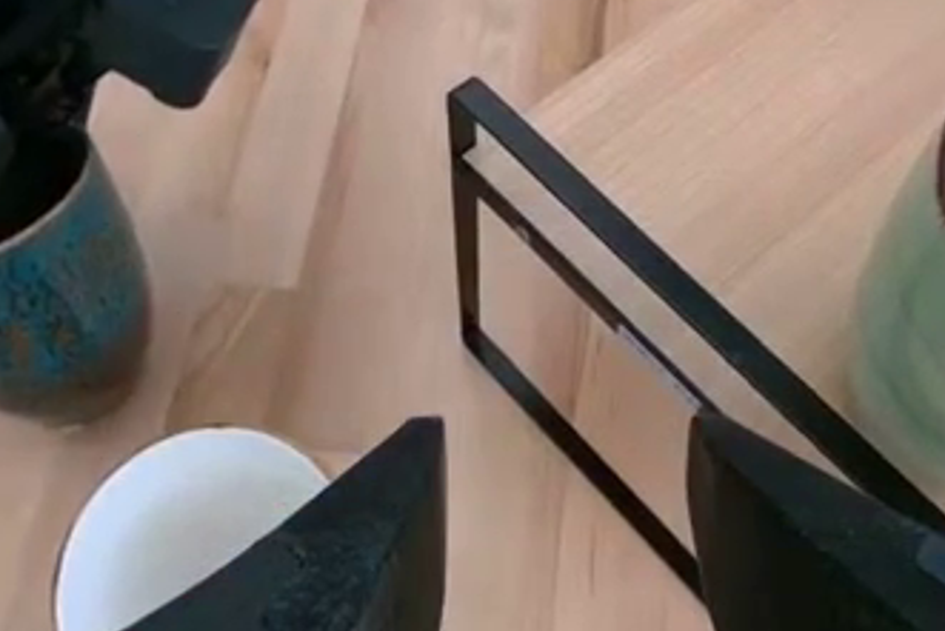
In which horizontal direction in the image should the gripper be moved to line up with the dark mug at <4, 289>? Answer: left
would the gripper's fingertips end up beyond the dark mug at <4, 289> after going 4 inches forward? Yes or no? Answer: No.
